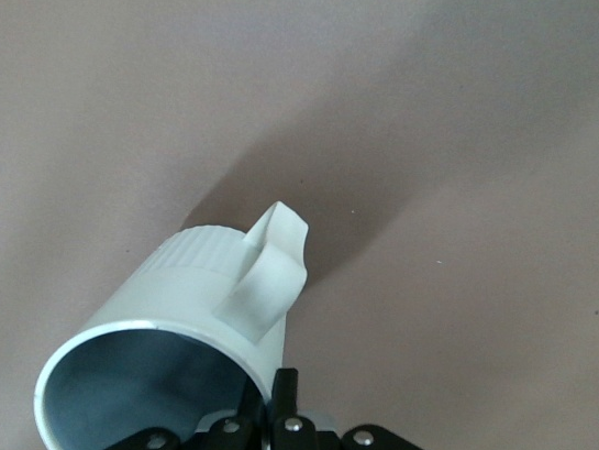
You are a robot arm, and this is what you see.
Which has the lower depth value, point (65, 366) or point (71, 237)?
point (65, 366)

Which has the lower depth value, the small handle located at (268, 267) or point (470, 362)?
the small handle located at (268, 267)

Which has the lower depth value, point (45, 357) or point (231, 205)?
point (231, 205)

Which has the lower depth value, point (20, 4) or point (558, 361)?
point (20, 4)

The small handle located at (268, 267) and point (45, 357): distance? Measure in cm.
~20.8cm

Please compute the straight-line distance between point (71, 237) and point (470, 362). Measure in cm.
~24.5cm

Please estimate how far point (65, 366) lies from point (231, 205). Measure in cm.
~11.4cm

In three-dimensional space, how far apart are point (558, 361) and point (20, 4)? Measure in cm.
~34.7cm

